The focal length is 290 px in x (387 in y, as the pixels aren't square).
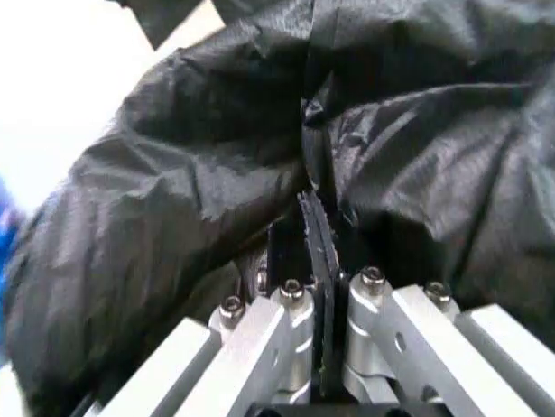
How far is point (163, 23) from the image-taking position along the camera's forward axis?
0.275 m

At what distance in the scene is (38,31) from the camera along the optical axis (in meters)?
0.343

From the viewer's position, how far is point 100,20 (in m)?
0.333

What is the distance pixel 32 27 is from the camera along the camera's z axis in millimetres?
342

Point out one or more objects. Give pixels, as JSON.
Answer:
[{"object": "garbage bag", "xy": [215, 152]}]

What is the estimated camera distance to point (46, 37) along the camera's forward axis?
1.138ft

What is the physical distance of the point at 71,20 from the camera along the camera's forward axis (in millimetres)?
334

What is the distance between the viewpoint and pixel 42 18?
0.335m
